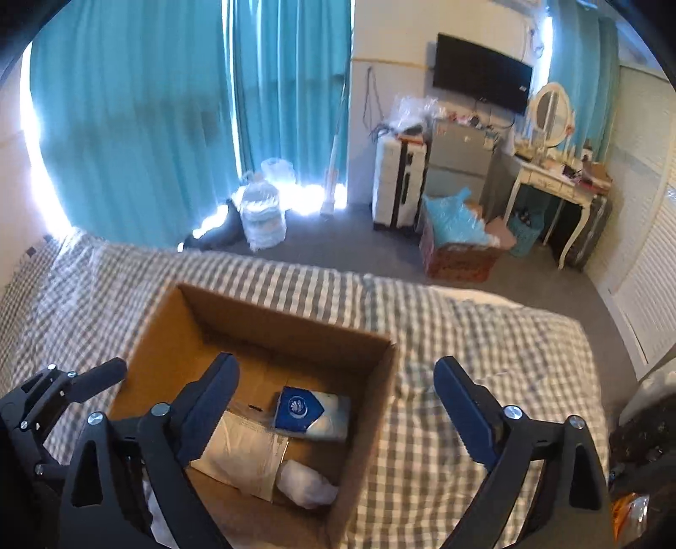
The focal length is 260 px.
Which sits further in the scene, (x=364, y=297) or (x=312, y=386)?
(x=364, y=297)

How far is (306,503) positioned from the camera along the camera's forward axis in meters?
0.18

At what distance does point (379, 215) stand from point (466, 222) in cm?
61.8

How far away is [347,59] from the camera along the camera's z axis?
132.5 centimetres

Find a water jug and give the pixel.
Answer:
(262, 211)

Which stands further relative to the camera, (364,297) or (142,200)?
(142,200)

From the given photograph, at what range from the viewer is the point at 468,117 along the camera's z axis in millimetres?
1250

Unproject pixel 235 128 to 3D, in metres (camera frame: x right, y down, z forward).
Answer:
(-0.794, -1.202, 1.648)

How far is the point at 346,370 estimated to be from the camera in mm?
267

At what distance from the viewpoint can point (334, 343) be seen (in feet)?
0.73

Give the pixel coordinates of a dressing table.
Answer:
[554,186]

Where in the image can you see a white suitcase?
[399,186]

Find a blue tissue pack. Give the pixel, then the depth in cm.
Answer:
[311,414], 23.5 cm

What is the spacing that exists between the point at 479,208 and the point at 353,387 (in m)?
1.53

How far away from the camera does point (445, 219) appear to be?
121.4 cm

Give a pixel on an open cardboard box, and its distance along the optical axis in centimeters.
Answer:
(296, 325), 22.0 centimeters

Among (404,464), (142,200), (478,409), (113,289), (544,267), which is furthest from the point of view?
(544,267)

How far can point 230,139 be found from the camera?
166.5 centimetres

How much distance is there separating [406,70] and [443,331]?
174.2 cm

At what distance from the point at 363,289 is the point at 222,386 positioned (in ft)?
1.01

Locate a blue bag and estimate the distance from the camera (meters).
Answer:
(456, 237), 1.160 meters

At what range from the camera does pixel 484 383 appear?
0.848 feet

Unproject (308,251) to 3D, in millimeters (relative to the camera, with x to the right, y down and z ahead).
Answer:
(-175, -193, 1563)
